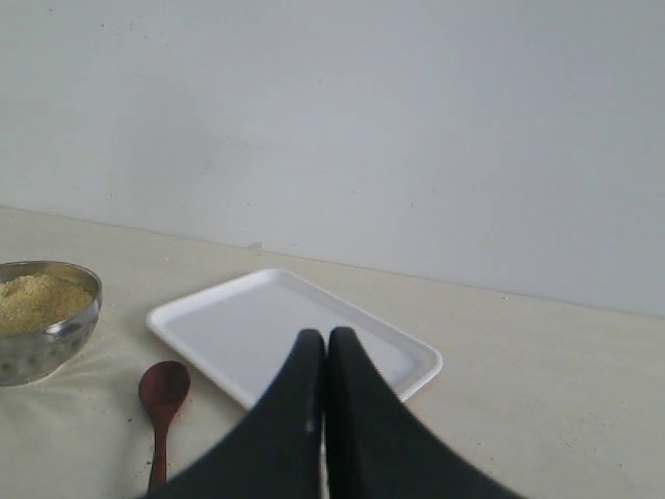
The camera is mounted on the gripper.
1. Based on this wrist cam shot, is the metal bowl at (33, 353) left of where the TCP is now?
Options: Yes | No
Yes
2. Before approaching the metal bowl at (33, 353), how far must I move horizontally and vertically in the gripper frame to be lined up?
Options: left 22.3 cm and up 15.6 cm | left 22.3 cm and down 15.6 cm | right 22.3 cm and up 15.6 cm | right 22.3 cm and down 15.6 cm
left 22.3 cm and down 15.6 cm
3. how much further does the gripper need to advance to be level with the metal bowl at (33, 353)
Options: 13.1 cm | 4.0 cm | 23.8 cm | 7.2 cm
23.8 cm
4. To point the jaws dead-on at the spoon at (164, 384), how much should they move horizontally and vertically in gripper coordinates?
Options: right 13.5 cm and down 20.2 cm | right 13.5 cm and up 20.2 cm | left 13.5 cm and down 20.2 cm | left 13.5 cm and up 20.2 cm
left 13.5 cm and down 20.2 cm
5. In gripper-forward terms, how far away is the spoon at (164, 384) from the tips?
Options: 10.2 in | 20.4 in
10.2 in
